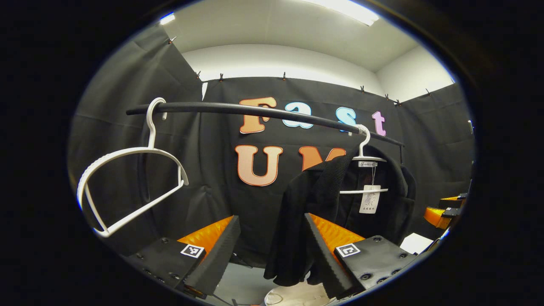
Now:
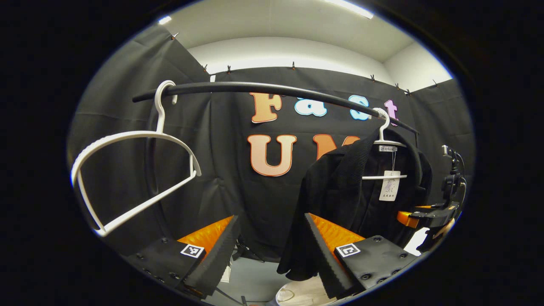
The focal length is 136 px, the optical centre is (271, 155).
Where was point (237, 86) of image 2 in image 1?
[223, 108]
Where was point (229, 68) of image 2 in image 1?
[222, 76]
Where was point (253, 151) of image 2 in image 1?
[240, 161]
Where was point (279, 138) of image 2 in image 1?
[265, 149]
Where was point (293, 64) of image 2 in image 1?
[284, 75]
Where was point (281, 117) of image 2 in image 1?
[269, 129]
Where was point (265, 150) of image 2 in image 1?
[252, 160]
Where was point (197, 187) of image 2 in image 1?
[185, 193]
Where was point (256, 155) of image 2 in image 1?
[243, 165]
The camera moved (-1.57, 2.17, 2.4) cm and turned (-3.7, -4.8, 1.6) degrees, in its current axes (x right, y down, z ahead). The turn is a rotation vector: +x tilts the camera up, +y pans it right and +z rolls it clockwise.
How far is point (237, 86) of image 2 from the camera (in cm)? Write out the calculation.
Match in image 1: (223, 108)
Lens distortion: too large to triangulate
Estimated depth ~ 18.4 cm
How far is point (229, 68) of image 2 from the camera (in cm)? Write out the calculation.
Match in image 1: (222, 76)
Lens distortion: too large to triangulate
Estimated depth ~ 106.3 cm
